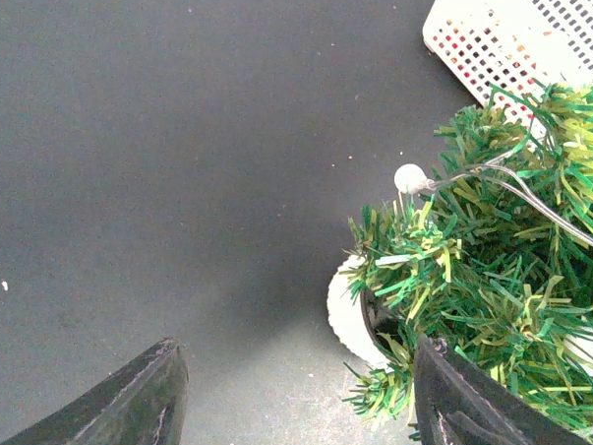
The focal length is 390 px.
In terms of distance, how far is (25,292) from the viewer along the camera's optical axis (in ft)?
0.80

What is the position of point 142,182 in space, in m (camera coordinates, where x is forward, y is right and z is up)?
(0.286, -0.114, 0.029)

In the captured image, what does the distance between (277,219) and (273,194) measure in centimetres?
2.1

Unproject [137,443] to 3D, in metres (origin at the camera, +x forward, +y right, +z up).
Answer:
(0.071, -0.030, -0.041)

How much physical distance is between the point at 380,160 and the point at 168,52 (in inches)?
8.18

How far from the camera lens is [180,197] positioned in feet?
0.96

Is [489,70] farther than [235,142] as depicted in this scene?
Yes

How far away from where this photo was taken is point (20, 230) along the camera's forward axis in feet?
0.82

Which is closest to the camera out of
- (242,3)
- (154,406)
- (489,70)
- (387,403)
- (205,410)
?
(154,406)

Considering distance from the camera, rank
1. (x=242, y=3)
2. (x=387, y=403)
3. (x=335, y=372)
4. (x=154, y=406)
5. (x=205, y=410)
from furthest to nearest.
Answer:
(x=242, y=3)
(x=335, y=372)
(x=205, y=410)
(x=387, y=403)
(x=154, y=406)

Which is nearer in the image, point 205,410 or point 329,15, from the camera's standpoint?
point 205,410

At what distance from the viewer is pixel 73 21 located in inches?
11.75

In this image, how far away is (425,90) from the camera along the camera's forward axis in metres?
0.41

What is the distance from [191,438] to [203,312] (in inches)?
3.23

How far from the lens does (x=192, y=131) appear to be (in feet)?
1.01

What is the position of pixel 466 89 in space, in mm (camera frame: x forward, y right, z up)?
(436, 194, 152)

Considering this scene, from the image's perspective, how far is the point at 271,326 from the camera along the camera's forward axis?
0.29m

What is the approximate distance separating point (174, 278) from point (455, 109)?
341 millimetres

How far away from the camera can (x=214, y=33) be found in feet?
1.11

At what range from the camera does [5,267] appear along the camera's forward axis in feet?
0.80

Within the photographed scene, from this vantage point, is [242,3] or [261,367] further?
[242,3]

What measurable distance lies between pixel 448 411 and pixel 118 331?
23.7 centimetres

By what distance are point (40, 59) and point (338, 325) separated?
29.6 centimetres
